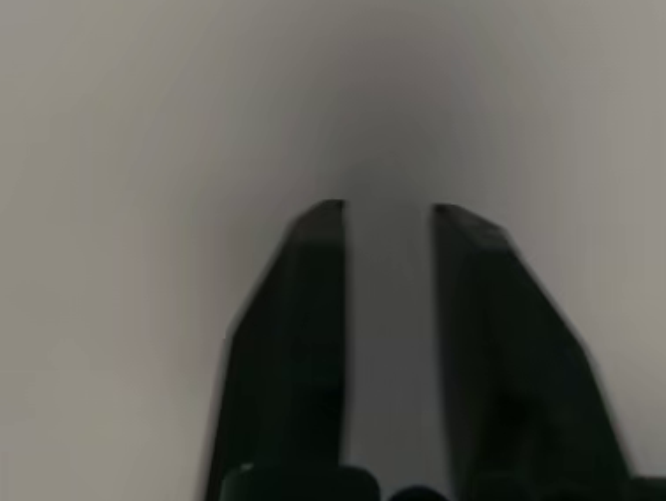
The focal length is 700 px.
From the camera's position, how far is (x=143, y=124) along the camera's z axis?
0.156m

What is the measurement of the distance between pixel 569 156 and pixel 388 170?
0.037 m

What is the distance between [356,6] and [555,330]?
0.086 metres

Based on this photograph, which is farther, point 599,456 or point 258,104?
point 258,104

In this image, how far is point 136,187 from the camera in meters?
0.157

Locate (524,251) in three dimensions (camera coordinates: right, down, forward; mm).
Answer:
(38, 0, 140)

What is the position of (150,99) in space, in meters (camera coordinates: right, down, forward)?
(-0.041, -0.034, 0.156)

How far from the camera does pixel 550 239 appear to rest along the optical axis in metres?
0.139

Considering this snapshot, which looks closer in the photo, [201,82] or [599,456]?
[599,456]

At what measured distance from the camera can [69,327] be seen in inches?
6.44

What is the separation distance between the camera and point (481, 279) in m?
0.098

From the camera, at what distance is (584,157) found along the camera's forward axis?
136mm

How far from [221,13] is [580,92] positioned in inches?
3.11

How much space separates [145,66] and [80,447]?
0.089m

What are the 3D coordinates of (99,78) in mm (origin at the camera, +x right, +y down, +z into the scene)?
(-54, -40, 159)

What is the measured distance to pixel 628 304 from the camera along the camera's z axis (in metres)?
0.136

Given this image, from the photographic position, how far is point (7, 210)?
6.52 inches

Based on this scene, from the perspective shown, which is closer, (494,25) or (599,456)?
(599,456)

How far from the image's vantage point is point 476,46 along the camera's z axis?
0.140 m

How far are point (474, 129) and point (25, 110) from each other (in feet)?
0.343

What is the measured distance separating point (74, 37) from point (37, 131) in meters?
0.024
